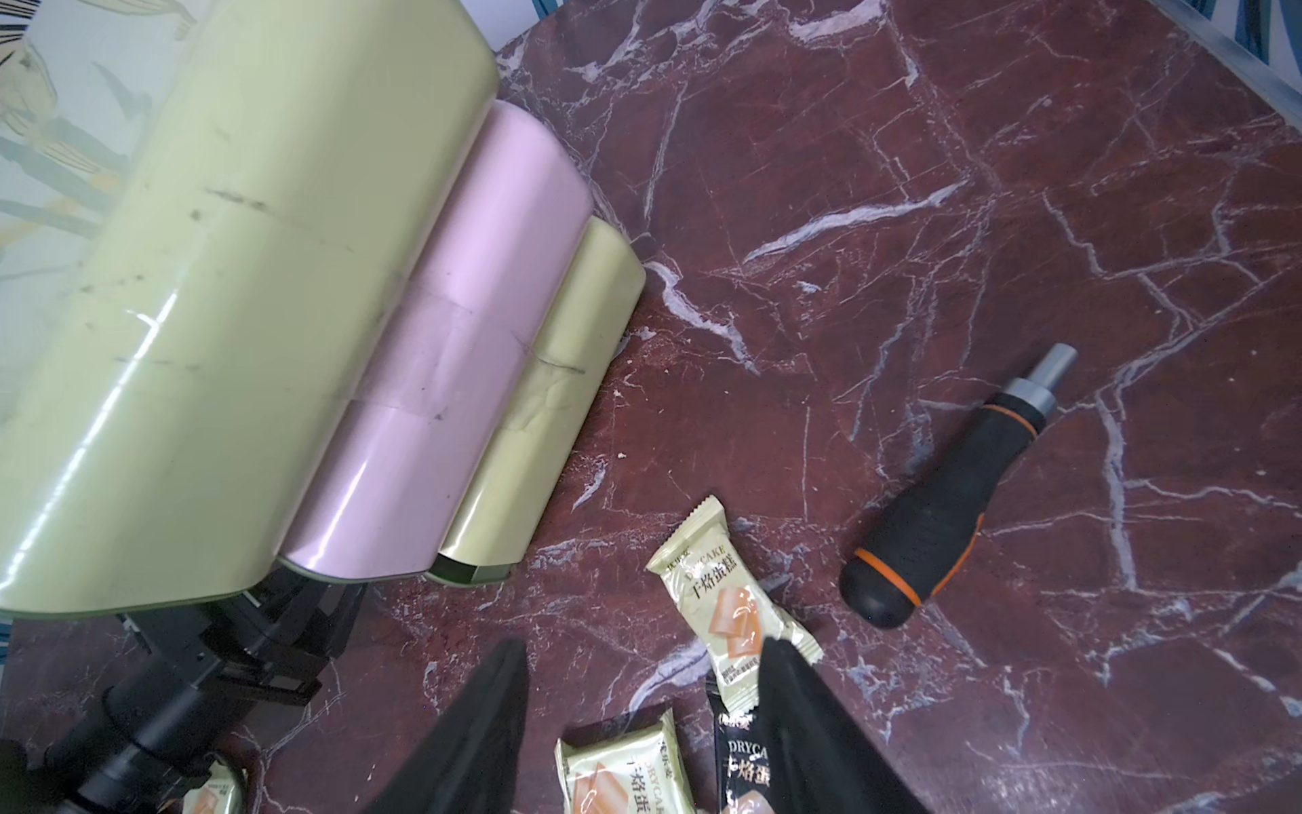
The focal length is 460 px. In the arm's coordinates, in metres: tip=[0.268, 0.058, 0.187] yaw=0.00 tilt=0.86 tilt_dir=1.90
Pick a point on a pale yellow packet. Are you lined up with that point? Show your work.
Pale yellow packet: pixel (730, 612)
Going straight down, the gripper lands at: (751, 609)
Error right in the picture ~ -0.011 m
Error up in the picture ~ -0.002 m
Picture right, in the arm's axes = (cos(yaw), sin(yaw)) = (cos(0.00), sin(0.00)) = (1.000, 0.000)
Picture up, in the arm's axes = (-sin(yaw), cos(yaw)) = (0.000, 1.000)
Move = error right * picture right + error up * picture up = -0.011 * (1.000, 0.000) + (-0.002) * (0.000, 1.000) = (-0.011, -0.002) m
Target = tip + move = (0.268, 0.058) + (-0.011, -0.002) = (0.257, 0.056) m
Length of the move = sqrt((-0.011)**2 + (-0.002)**2) = 0.011 m
Lined up (within 0.02 m)? 0.011 < 0.02, so yes
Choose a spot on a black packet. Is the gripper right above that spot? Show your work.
Black packet: pixel (743, 775)
Going straight down, the gripper lands at: (751, 609)
Error right in the picture ~ -0.010 m
Error up in the picture ~ -0.070 m
Picture right, in the arm's axes = (cos(yaw), sin(yaw)) = (cos(0.00), sin(0.00)) = (1.000, 0.000)
Picture up, in the arm's axes = (-sin(yaw), cos(yaw)) = (0.000, 1.000)
Move = error right * picture right + error up * picture up = -0.010 * (1.000, 0.000) + (-0.070) * (0.000, 1.000) = (-0.010, -0.070) m
Target = tip + move = (0.268, 0.058) + (-0.010, -0.070) = (0.258, -0.012) m
Length of the move = sqrt((-0.010)**2 + (-0.070)**2) = 0.071 m
Lined up (within 0.02 m)? 0.071 >= 0.02, so no
